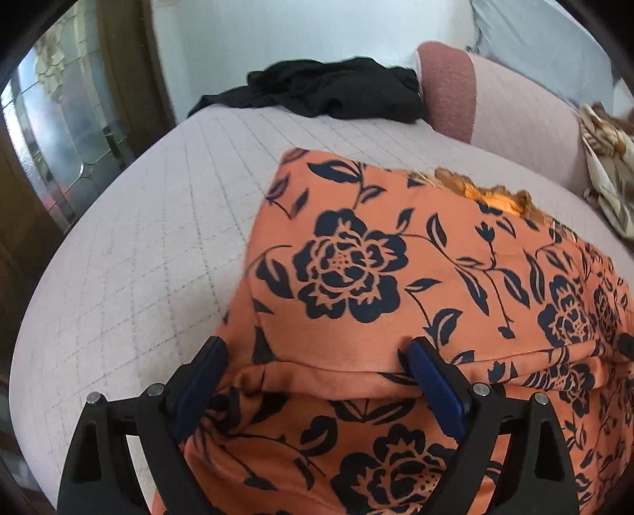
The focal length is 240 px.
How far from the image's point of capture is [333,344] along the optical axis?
120 mm

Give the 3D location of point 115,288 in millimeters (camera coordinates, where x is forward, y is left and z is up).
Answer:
(161, 177, -16)

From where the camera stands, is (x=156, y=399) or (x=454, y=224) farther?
(x=454, y=224)

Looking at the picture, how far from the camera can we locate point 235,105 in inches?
16.36

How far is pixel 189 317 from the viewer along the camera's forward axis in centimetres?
14.6

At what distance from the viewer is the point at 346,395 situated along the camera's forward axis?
108 millimetres

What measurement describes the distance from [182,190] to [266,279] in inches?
7.61

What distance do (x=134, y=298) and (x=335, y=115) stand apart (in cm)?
38.0

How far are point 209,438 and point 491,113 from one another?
616mm

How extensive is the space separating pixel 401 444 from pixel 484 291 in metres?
0.108

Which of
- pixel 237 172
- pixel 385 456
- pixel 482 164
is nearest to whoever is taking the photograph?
pixel 385 456

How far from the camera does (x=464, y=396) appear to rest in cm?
6.3

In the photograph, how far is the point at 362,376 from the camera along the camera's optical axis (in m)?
0.112

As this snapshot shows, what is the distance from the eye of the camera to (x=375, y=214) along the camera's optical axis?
0.166 metres

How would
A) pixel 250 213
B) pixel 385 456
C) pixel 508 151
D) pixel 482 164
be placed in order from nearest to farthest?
pixel 385 456, pixel 250 213, pixel 482 164, pixel 508 151

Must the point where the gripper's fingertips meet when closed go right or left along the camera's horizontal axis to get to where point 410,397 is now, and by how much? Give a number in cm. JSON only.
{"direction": "right", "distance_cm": 4.9}

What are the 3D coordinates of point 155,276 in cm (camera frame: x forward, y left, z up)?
(16.9, 13.3, -0.5)

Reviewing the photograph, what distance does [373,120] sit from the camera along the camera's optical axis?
347 mm

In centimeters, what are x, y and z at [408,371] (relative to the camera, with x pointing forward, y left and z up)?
(11.1, -4.8, -5.1)

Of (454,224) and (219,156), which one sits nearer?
(454,224)

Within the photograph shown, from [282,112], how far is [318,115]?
7.2cm

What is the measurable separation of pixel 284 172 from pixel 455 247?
143 millimetres

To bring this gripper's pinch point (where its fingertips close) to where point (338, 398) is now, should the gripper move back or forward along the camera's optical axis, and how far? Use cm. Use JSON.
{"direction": "back", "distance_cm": 2.2}

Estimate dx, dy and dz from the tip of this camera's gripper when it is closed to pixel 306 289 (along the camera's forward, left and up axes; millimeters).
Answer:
(8, 5, 24)

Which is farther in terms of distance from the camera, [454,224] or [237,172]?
[237,172]

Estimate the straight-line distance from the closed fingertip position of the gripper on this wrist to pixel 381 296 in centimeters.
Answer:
4.3

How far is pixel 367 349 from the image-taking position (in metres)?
0.118
